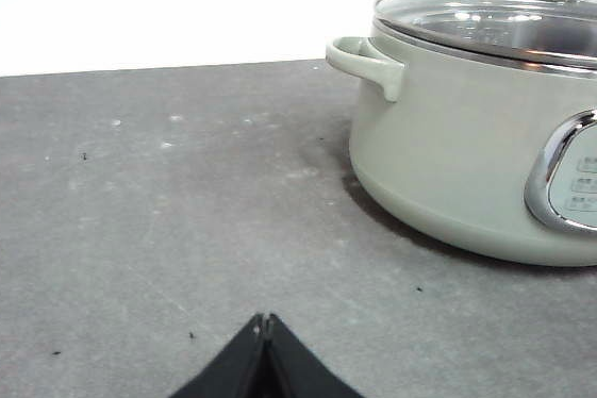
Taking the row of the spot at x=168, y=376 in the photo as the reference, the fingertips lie above it.
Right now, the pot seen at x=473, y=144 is 21.1 centimetres from the gripper tips.
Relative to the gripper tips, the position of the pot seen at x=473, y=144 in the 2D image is higher.
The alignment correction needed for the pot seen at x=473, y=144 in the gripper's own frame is 12.2 centimetres right and 2.1 centimetres up.
